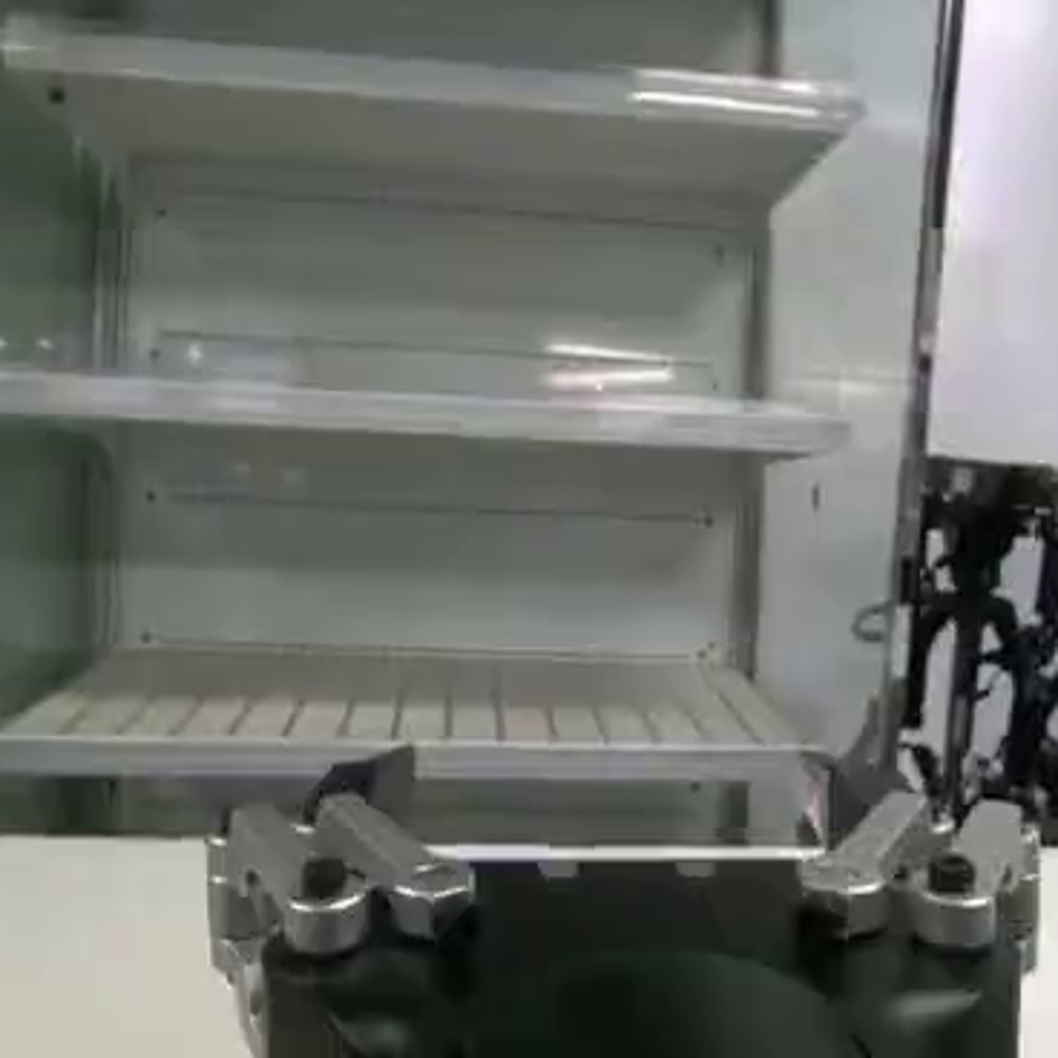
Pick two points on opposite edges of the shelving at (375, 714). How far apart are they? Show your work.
Actual span ≈ 87.3 cm
Edge pixels: (27, 711), (780, 719)
Span in pixels = √((780 − 27)² + (719 − 711)²) = 753 px
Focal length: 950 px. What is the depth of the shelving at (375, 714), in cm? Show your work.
Depth = focal length × actual span / span in pixels = 950 × 87.3 / 753 = 110.1 cm
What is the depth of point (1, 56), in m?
0.930
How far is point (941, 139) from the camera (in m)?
0.878
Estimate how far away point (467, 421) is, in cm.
97.3
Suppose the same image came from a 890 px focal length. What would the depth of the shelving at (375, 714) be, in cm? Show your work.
Depth = focal length × actual span / span in pixels = 890 × 87.3 / 753 = 103.2 cm
